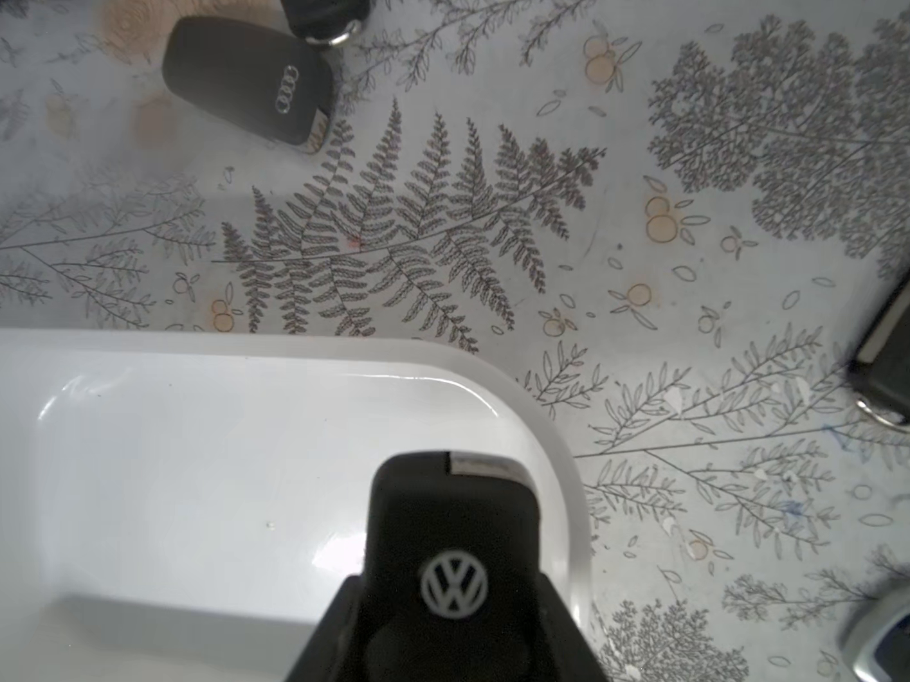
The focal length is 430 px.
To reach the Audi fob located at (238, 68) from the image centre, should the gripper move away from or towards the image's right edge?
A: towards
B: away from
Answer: B
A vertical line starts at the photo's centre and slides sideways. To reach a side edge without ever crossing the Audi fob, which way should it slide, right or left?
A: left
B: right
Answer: B
